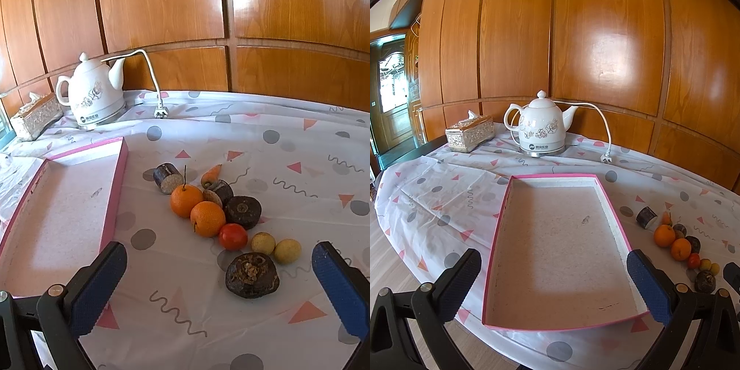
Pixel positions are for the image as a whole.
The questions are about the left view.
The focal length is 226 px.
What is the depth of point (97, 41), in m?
0.53
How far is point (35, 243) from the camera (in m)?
0.23
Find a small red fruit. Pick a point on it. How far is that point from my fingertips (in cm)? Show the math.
Where the fingertips would meet: pixel (220, 237), depth ≈ 12.9 cm
Small red fruit: pixel (232, 236), depth ≈ 22.4 cm
Forward = object depth - fingertip depth = 22.4 - 12.9 = 9.5 cm
Right of the fingertips ≈ 1.3 cm
Down from the fingertips ≈ 2.6 cm
Straight-line distance = √(forward² + right² + down²) = √(9.5² + 1.3² + 2.6²) = 9.9 cm
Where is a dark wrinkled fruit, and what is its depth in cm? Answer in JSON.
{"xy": [252, 274], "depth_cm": 18.4}
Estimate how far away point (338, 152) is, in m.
0.36
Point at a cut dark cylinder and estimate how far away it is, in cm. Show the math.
Location: (168, 178)
Edges: (157, 185), (177, 169)
Span in the image = √((177 - 157)² + (185 - 169)²) = 26 px
Real span ≈ 3.4 cm
Depth = focal length · real span / span in the image = 226 · 3.4 / 26 = 29.6 cm
